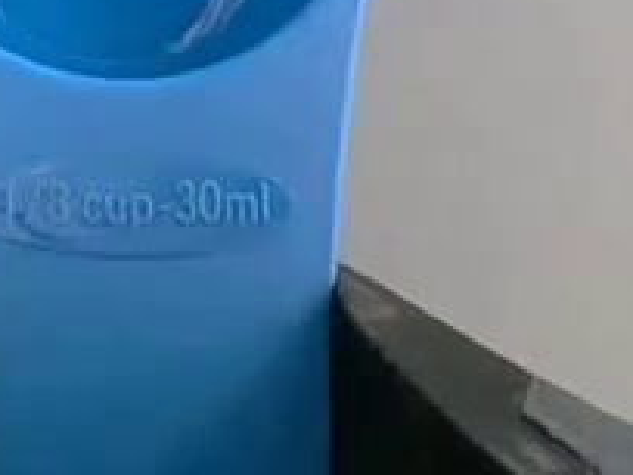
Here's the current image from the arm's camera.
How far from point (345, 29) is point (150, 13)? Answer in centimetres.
2.4 centimetres
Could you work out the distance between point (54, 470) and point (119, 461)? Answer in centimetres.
0.6 centimetres
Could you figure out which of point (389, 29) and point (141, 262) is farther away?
point (389, 29)
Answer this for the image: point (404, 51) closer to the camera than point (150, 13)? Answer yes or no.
no
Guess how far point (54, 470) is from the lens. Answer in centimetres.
8.9 centimetres
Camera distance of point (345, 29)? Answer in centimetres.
9.4 centimetres
